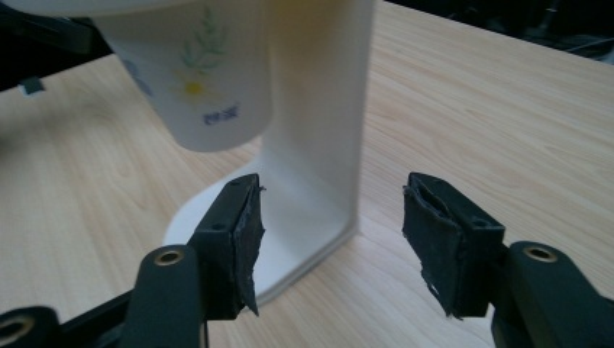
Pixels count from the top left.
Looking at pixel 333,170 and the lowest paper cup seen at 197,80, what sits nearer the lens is the lowest paper cup seen at 197,80.
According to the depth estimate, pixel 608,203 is 9.0 inches from the camera.
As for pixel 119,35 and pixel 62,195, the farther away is pixel 62,195.
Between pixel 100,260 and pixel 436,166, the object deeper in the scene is pixel 436,166.
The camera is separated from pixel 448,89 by 13.4 inches.
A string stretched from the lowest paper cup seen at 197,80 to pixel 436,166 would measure 8.4 inches.
